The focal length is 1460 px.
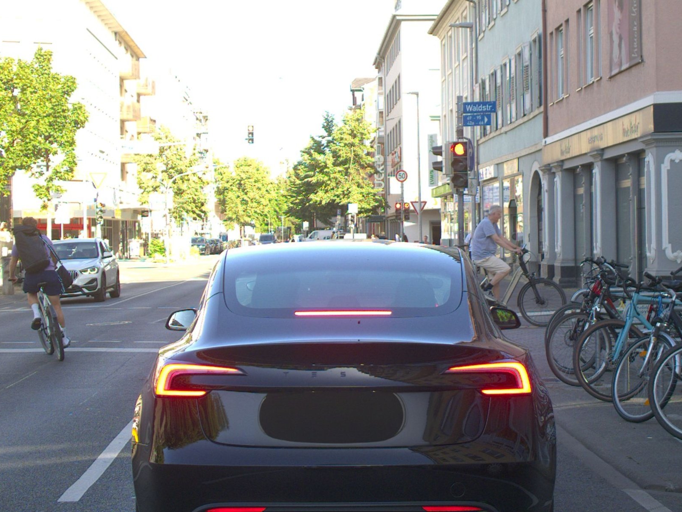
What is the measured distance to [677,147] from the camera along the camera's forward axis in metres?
27.2

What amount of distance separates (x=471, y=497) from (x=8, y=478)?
14.3 ft

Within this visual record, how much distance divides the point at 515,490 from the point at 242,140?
5930cm

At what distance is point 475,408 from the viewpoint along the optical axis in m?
5.88

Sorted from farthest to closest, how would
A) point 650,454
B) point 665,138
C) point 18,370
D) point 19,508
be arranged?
1. point 665,138
2. point 18,370
3. point 650,454
4. point 19,508

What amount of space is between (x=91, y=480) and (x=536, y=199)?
35794mm

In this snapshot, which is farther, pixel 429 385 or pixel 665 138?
pixel 665 138

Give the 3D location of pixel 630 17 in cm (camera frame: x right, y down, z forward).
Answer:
(602, -493, 3035)

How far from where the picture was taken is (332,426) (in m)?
5.74

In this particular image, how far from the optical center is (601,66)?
112ft

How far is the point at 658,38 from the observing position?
2818cm

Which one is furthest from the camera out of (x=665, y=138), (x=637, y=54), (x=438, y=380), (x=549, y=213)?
(x=549, y=213)

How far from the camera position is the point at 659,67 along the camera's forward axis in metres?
28.2

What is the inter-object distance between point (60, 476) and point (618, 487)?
344 centimetres

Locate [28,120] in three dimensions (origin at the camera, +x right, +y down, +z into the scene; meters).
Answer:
(-9.38, -4.05, 43.85)

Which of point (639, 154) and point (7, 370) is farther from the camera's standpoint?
point (639, 154)

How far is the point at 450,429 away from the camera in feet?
18.9

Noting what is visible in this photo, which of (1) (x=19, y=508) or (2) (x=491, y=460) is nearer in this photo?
(2) (x=491, y=460)

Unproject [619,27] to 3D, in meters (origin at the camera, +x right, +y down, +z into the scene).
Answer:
(6.02, -4.90, 31.51)

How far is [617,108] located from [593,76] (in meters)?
3.13

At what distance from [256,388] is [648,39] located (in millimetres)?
24351

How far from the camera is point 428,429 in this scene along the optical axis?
224 inches

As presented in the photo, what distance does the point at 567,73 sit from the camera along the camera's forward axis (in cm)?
3870
